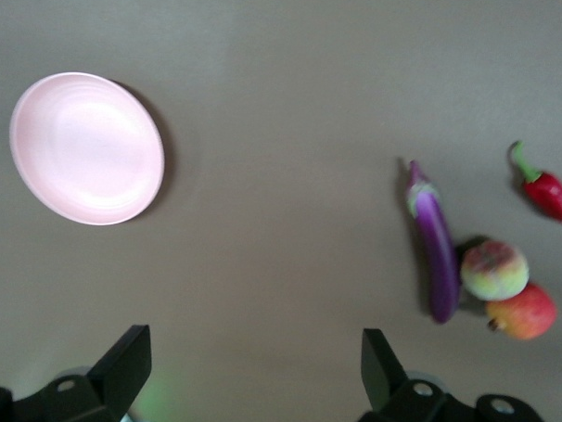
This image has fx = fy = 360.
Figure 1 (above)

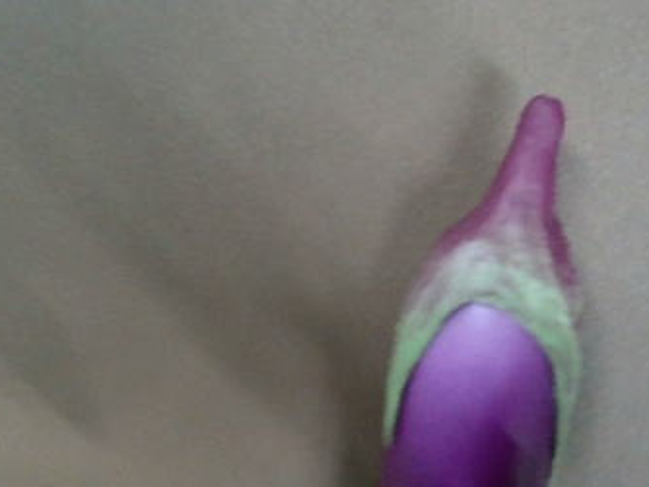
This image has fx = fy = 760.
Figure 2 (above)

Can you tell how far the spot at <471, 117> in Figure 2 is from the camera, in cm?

16.0 centimeters.

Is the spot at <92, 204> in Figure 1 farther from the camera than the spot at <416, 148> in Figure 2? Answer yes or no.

Yes.

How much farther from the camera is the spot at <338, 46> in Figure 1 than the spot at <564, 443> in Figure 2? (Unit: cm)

26.2 centimeters.

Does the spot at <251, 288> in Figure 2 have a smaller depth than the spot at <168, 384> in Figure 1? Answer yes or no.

Yes.

